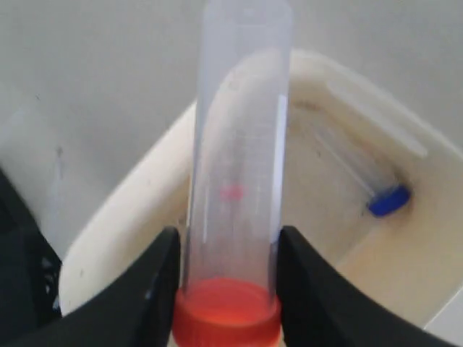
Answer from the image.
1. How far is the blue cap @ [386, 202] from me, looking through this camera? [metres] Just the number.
0.309
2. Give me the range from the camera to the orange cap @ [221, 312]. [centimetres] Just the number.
8.7
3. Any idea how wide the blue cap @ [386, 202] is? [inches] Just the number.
0.7
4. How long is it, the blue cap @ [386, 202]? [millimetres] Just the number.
36
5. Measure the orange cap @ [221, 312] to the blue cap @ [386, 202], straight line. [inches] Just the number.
10.3
